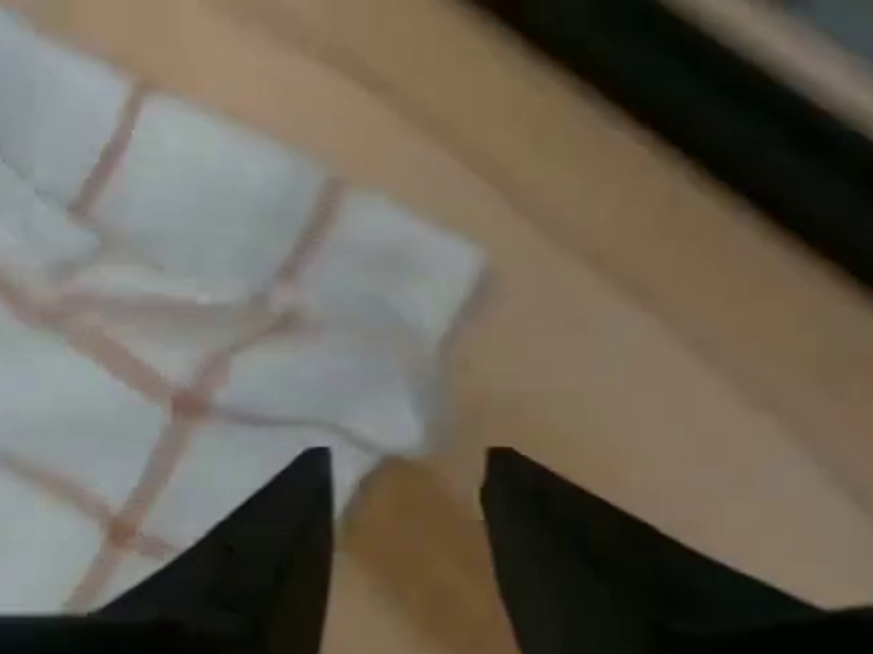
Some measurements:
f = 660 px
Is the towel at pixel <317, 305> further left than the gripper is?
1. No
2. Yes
2
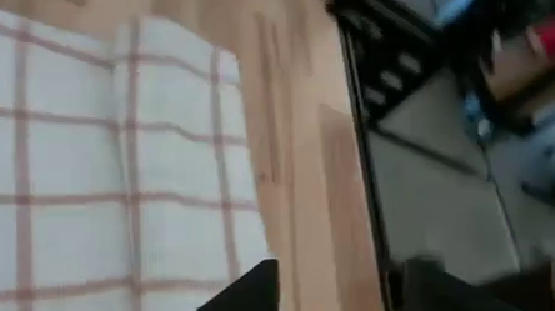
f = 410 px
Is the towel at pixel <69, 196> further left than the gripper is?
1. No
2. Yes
2
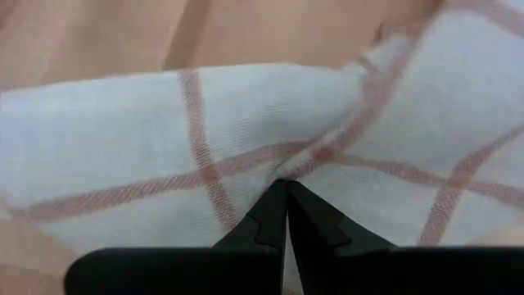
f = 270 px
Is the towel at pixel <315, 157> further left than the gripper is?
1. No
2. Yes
1
